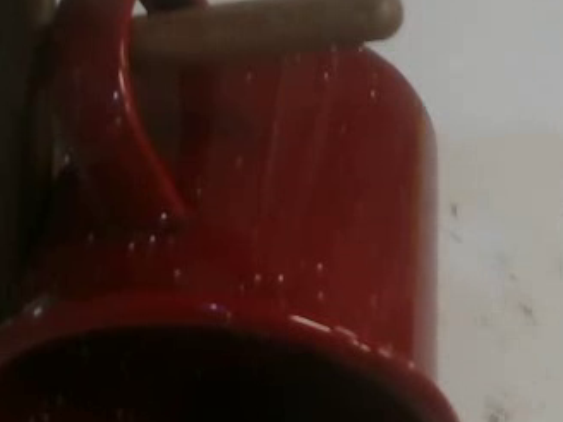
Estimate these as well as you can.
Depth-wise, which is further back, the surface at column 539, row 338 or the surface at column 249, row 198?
That's the surface at column 539, row 338.

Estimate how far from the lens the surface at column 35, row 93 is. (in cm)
18.1 centimetres from the camera.

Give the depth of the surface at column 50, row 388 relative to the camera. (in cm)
About 23.0 centimetres.

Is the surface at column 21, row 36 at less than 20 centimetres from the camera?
yes

